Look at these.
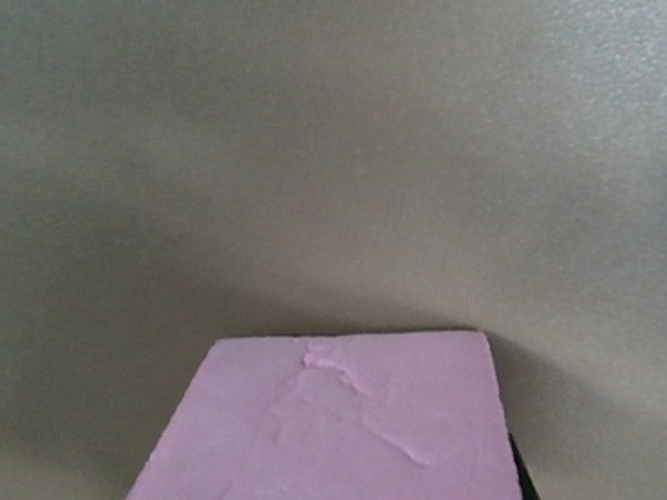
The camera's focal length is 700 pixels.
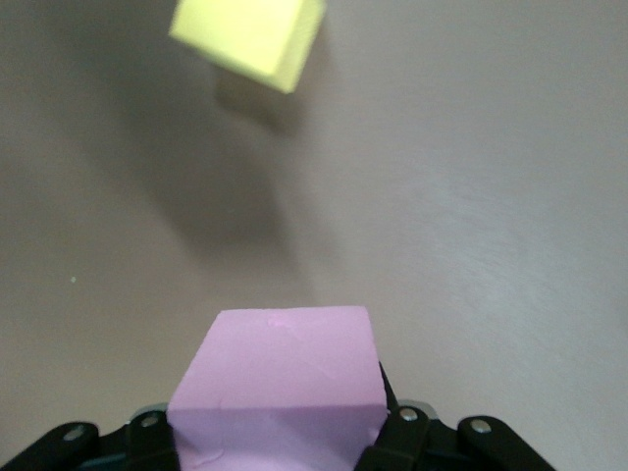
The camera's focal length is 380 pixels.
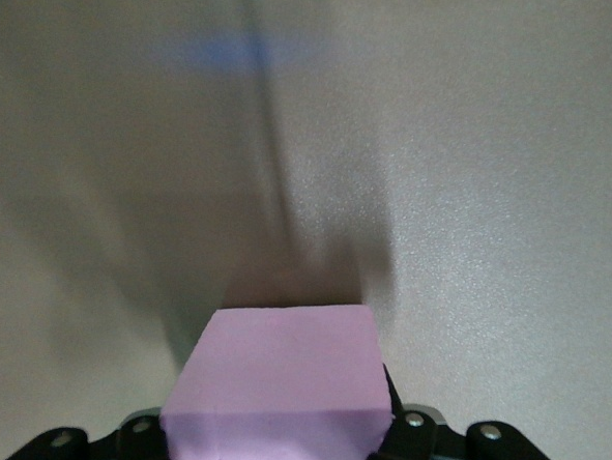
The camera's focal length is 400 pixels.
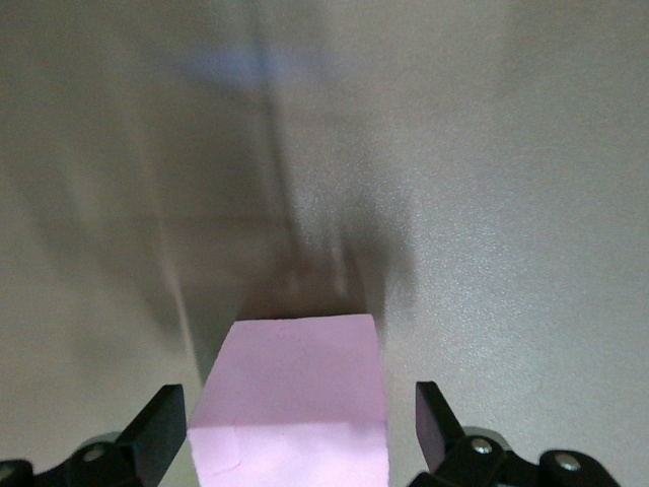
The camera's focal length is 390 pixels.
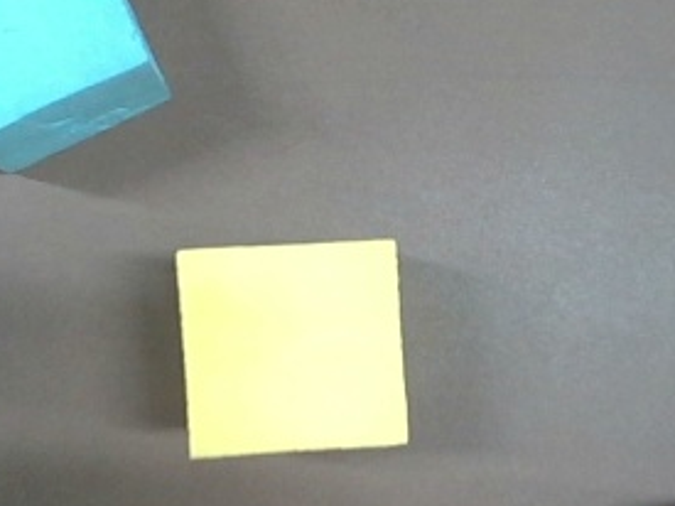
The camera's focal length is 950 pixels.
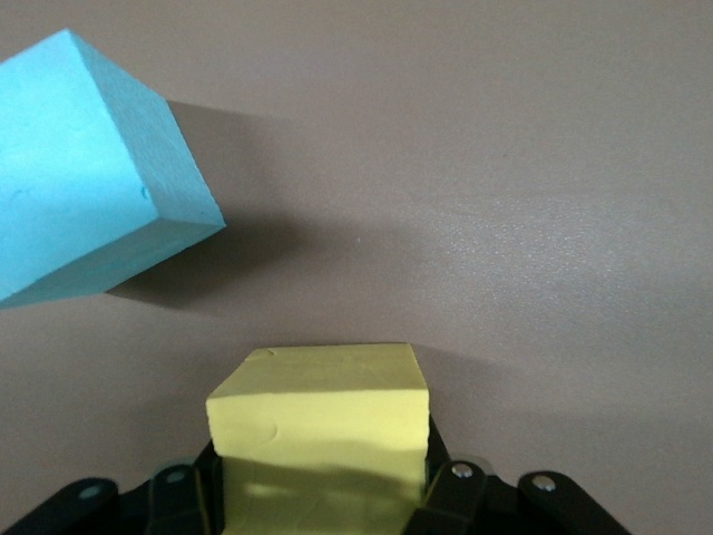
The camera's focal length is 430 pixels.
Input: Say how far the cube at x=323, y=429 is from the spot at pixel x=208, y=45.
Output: 15.5 centimeters
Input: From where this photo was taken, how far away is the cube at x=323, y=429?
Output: 12.0 centimeters
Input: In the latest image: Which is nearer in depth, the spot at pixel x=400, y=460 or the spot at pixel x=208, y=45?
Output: the spot at pixel x=400, y=460
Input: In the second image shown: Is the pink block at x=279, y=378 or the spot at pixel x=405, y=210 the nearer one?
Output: the pink block at x=279, y=378
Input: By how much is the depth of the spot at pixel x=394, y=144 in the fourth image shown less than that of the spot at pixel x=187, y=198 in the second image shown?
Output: 12.6 centimeters
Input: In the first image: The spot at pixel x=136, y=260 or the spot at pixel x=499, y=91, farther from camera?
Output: the spot at pixel x=136, y=260
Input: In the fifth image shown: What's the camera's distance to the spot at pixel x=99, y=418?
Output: 32.7 centimeters
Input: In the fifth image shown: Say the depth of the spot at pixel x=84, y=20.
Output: 27.4 centimeters
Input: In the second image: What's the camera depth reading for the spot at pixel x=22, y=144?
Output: 29.1 centimeters
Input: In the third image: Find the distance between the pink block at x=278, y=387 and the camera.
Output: 11.5 centimeters
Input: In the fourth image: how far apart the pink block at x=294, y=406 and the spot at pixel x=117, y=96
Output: 14.3 centimeters
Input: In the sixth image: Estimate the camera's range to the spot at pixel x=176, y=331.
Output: 18.1 centimeters
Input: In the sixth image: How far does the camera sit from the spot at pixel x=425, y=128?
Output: 17.4 centimeters
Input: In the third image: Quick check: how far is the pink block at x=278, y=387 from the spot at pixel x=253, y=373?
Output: 1.1 centimeters
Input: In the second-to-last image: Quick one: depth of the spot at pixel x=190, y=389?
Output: 27.1 centimeters
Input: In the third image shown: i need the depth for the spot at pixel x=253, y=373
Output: 12.3 centimeters
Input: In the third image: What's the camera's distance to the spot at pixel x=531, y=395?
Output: 17.3 centimeters
